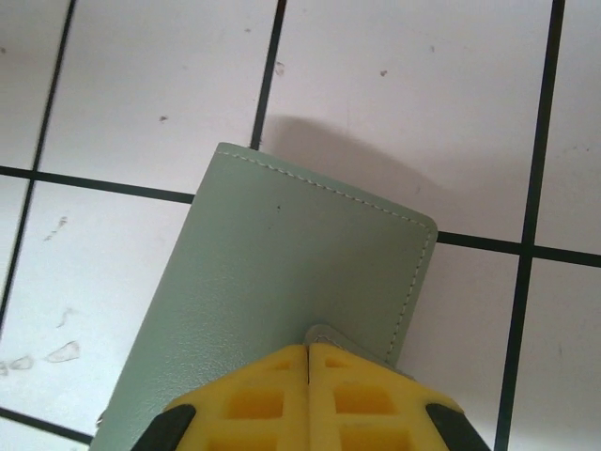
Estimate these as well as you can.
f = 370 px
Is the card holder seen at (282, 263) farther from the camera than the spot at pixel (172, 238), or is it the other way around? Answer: The more distant is the spot at pixel (172, 238).
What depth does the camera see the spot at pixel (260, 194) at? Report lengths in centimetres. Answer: 10.8 cm.
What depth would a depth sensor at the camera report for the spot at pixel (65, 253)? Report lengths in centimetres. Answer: The spot at pixel (65, 253) sits about 15.5 cm away.
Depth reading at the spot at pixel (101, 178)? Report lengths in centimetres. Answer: Maybe 15.5 cm.
